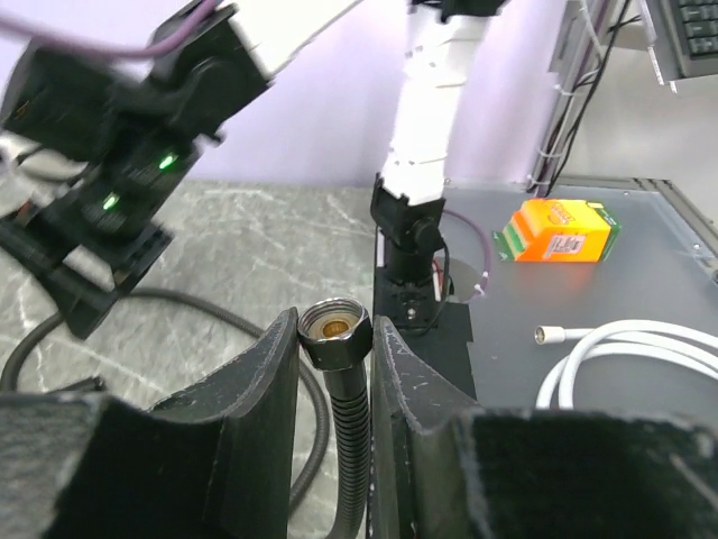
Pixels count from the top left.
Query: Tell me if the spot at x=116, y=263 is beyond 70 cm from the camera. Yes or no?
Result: no
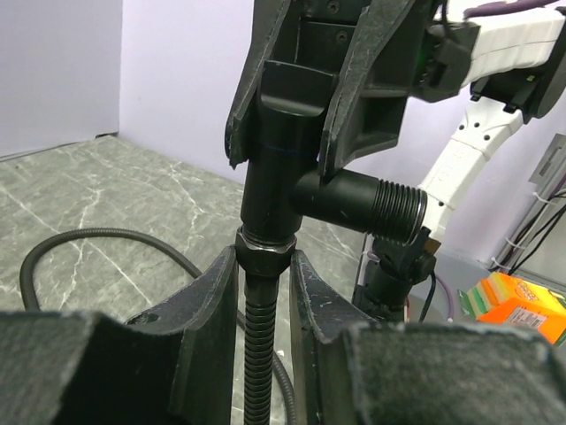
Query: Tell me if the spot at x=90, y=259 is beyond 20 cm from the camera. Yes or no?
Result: yes
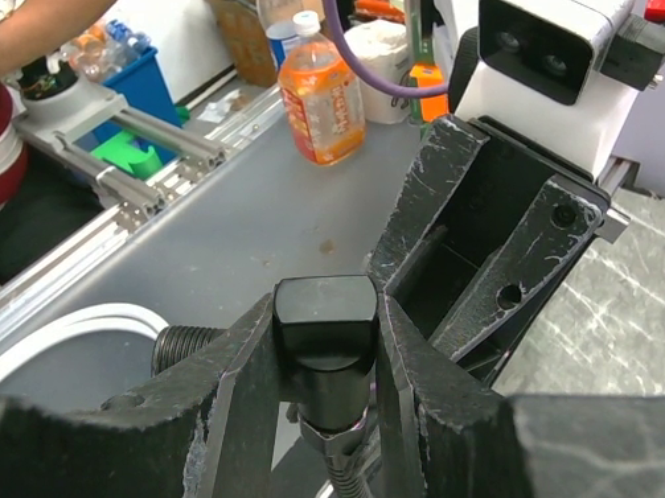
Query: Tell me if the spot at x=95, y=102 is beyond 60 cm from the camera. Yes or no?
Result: yes
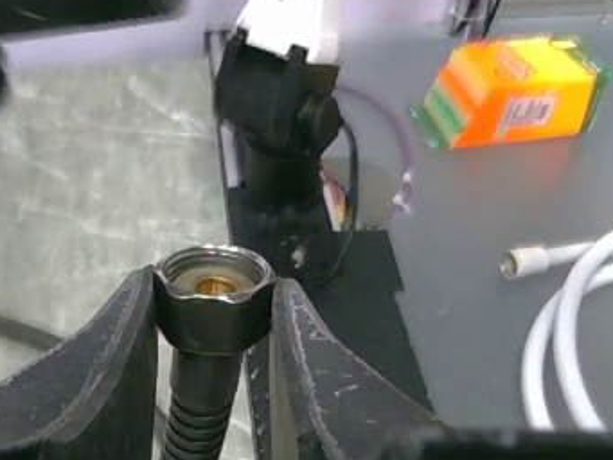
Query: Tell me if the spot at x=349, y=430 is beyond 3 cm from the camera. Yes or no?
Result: yes
